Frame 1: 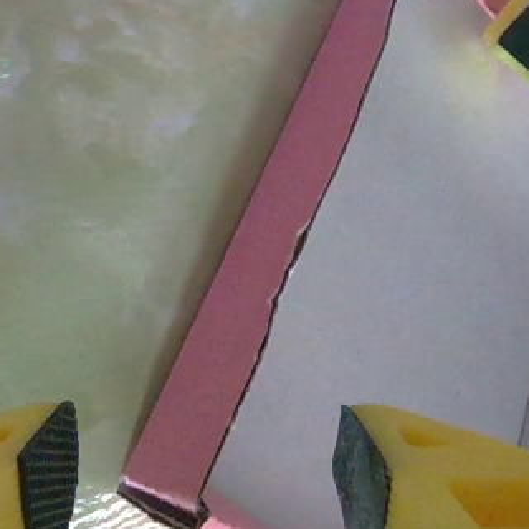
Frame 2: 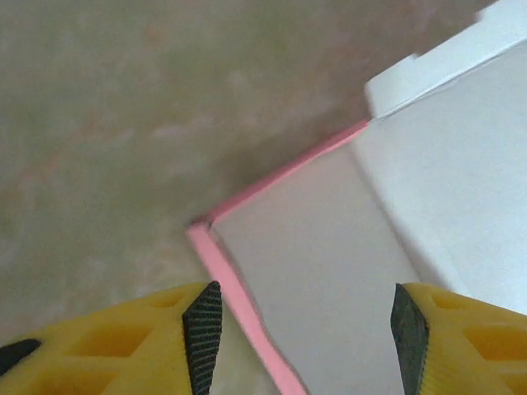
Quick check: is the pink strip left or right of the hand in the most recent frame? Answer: Right.
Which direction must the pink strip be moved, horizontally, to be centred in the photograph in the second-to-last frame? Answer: Right.
